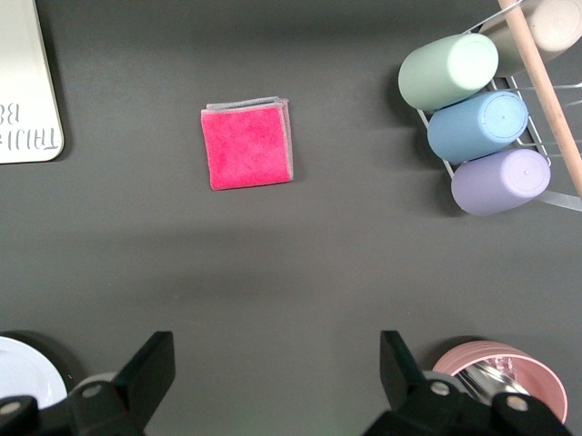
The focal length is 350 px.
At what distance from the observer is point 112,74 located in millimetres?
504

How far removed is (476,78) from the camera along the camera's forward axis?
1.120 ft

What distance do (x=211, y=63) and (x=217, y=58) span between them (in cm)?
1.1

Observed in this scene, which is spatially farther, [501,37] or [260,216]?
[260,216]

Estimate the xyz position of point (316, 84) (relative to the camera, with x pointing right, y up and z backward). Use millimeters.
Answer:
(33, 192, -498)

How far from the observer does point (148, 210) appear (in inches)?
21.55

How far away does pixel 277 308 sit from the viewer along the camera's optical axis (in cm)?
57.7

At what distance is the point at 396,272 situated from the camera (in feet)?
1.827

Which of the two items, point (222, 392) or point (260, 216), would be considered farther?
point (222, 392)

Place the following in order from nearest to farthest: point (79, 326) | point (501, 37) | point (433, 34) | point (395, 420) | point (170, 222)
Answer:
point (395, 420) → point (501, 37) → point (433, 34) → point (170, 222) → point (79, 326)

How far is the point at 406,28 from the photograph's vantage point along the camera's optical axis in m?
0.478

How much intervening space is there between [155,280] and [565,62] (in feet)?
2.248

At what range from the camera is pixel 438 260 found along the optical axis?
1.805 feet

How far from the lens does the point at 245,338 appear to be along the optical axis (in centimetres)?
59.2

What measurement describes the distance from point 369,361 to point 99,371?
1.555 ft

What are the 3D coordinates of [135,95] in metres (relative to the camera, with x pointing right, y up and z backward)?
(-0.230, 0.180, -0.509)

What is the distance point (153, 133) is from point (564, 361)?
758 millimetres

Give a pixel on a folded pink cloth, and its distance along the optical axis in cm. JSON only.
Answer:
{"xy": [248, 143], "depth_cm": 50.4}
